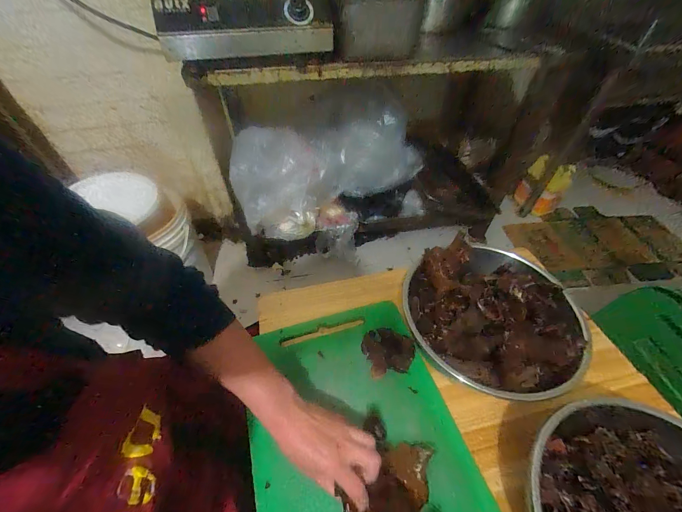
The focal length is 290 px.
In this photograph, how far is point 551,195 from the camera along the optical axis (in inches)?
61.61

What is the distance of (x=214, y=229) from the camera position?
5.194 feet

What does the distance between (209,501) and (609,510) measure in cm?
48.9

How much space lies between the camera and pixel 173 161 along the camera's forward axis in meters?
1.255

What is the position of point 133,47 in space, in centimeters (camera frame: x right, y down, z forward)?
(-62.4, -62.6, 88.0)

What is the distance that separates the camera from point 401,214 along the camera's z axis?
1328 mm

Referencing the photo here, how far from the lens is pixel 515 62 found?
869 millimetres

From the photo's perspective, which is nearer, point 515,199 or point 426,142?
point 426,142

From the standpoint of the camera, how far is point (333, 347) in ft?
1.855

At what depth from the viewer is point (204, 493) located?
364 millimetres

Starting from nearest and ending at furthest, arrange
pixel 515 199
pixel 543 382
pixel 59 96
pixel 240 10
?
pixel 543 382
pixel 240 10
pixel 59 96
pixel 515 199

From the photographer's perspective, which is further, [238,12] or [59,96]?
[59,96]

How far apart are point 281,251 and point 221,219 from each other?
353 mm

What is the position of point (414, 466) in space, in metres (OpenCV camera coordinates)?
(0.107, 0.306, 0.428)

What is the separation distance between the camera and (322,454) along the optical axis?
1.260ft

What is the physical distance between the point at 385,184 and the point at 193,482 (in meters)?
1.216

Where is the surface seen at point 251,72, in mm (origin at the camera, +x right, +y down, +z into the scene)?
(-231, -471, 753)

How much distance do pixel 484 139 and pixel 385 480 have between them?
4.049ft

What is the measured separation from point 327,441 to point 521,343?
1.161 ft

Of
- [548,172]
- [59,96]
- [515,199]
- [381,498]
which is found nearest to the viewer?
[381,498]

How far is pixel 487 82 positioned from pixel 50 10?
127.9cm

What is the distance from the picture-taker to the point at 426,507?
15.52 inches

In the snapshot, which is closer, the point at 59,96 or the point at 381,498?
the point at 381,498
